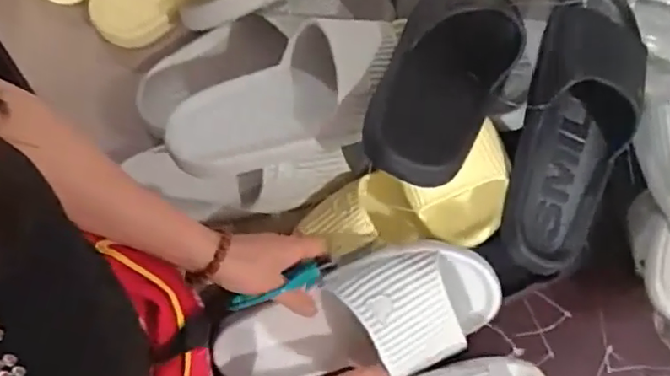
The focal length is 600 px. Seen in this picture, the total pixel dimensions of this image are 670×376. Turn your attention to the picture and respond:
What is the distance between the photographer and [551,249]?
1.736 ft

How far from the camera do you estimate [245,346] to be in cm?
55.8

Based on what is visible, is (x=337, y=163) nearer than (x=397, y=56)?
No

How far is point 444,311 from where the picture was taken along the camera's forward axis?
518 millimetres

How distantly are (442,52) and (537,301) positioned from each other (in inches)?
10.85

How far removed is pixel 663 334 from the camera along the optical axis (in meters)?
0.54

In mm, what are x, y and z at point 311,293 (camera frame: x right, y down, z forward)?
(-20, 94, 532)

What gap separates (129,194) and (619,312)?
48.5 centimetres

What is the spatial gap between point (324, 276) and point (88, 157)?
217 millimetres

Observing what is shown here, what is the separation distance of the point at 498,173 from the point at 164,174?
1.066 ft

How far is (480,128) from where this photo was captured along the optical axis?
0.52 meters

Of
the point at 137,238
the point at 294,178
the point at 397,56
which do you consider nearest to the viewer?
the point at 137,238

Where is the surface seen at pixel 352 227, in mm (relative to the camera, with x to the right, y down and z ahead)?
(17, 37, 557)

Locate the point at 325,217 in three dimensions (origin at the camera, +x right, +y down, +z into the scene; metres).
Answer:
(-0.009, 0.029, 0.577)

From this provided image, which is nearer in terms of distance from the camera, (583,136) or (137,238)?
(137,238)

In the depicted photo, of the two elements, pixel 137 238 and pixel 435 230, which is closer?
pixel 137 238

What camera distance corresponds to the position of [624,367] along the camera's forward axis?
59.6 cm

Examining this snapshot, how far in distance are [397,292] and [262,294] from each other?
11.4cm

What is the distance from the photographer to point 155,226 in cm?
46.9

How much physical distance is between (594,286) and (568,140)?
6.38 inches

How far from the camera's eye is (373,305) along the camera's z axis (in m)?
0.50

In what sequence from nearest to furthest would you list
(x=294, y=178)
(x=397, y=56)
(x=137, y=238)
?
1. (x=137, y=238)
2. (x=397, y=56)
3. (x=294, y=178)

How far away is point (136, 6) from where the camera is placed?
0.65 m
